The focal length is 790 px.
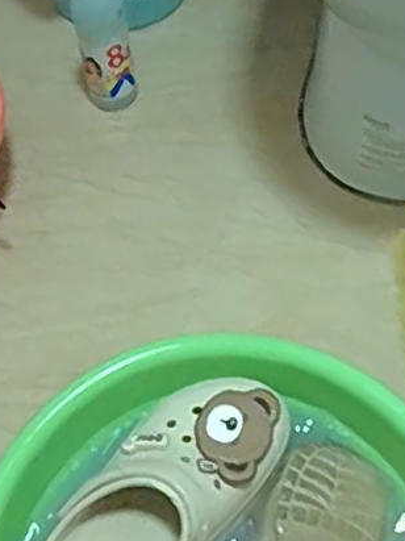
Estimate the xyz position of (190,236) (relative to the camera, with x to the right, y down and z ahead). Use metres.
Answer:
(-0.014, -0.039, 0.884)

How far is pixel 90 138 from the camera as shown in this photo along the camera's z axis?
3.066ft

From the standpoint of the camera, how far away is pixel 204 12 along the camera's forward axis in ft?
3.439

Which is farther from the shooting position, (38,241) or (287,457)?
(38,241)

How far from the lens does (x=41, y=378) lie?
801mm

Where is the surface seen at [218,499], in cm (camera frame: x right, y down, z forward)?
(1.2, 16.3, 58.2)

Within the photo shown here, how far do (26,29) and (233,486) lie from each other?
721mm

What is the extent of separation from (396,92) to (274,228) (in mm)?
204

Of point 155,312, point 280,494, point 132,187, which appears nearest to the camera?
point 280,494

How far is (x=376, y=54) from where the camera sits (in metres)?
0.766

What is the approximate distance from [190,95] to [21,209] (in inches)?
10.39

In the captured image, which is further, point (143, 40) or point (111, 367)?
point (143, 40)

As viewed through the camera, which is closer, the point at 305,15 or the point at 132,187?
the point at 132,187

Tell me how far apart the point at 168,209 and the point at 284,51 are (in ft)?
0.927

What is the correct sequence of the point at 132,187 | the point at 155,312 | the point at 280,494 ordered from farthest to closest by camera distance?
the point at 132,187, the point at 155,312, the point at 280,494

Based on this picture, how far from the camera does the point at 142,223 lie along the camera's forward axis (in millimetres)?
894

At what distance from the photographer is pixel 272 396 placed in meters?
0.628

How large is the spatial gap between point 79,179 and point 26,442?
0.383m

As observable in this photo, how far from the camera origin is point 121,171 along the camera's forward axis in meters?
0.923

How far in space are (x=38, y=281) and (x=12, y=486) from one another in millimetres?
287

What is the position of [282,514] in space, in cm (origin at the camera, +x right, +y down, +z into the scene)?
(5.9, 18.1, 60.9)

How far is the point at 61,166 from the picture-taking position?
0.915 m

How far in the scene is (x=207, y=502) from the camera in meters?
0.573
